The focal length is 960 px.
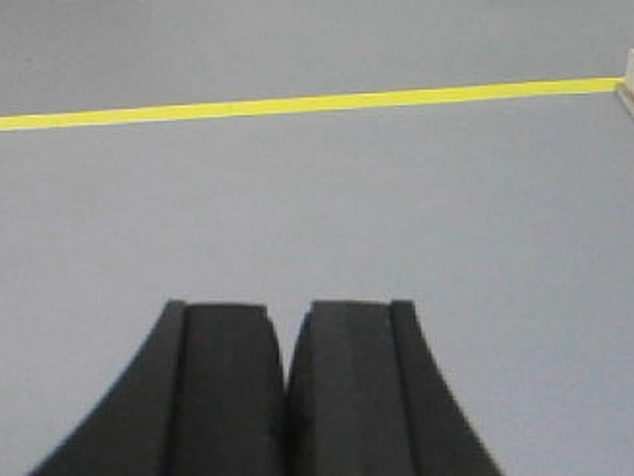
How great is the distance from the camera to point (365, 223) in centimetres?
156.4

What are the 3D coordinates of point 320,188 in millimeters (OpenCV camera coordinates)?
(6, -84, 1641)

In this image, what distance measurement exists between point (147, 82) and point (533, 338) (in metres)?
0.985

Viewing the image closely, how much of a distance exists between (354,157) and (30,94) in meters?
0.699

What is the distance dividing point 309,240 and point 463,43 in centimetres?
72.3

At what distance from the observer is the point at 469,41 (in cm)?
203.5

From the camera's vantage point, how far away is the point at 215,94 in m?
1.903

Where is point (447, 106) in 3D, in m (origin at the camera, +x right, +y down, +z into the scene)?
(0.249, -0.251, 1.834)

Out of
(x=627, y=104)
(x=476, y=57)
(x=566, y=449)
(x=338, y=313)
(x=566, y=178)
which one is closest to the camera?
(x=338, y=313)

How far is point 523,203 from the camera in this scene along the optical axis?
1591 mm

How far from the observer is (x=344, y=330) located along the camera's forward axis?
13.0 centimetres

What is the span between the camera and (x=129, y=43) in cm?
208.9

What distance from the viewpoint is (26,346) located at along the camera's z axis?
4.516ft

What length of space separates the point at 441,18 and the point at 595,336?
3.263 ft

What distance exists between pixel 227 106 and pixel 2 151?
427mm

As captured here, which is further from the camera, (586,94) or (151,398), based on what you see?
(586,94)

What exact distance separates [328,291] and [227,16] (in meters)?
0.977

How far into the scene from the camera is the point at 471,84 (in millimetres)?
1893

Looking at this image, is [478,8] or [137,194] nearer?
[137,194]

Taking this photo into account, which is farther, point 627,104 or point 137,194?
point 627,104

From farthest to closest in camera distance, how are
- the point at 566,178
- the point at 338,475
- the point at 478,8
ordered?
the point at 478,8, the point at 566,178, the point at 338,475

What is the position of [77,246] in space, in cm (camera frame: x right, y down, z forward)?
(-38.2, 1.4, 154.4)

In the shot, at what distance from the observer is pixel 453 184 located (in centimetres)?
163.8
